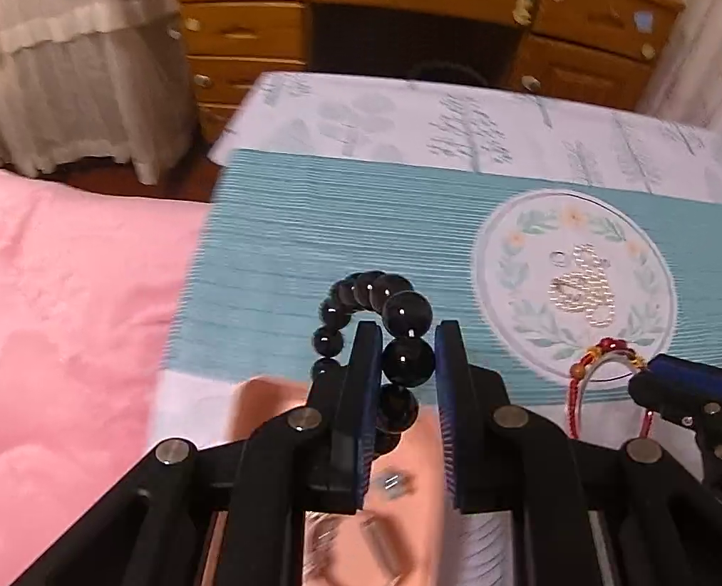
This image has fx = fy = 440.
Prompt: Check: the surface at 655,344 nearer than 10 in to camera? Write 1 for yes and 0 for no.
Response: 0

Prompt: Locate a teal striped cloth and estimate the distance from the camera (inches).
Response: 294,252, 14 in

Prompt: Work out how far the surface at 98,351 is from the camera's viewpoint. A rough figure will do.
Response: ~17 in

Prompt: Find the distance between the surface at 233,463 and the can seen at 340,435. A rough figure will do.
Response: There isn't a can in this view.

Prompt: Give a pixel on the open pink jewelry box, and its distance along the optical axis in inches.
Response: 364,535, 10 in

